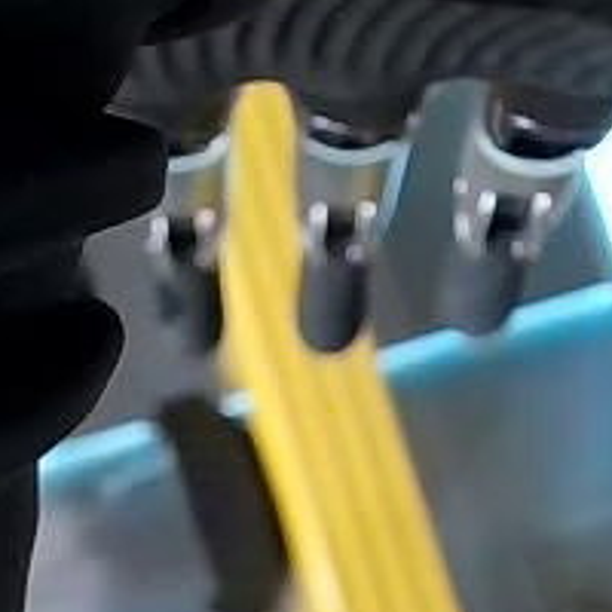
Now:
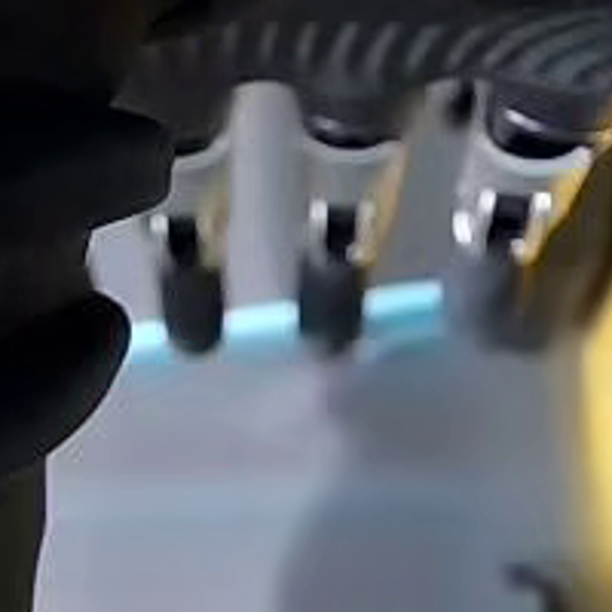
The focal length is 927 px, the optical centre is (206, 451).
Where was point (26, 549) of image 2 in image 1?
on the gripper
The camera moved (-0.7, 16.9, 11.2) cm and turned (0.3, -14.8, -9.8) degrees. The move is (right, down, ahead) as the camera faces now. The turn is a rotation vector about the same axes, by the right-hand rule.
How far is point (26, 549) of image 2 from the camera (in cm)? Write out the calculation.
In image 1: it moves with the camera, so can't triangulate
Depth by eye ≈ 7.3 cm
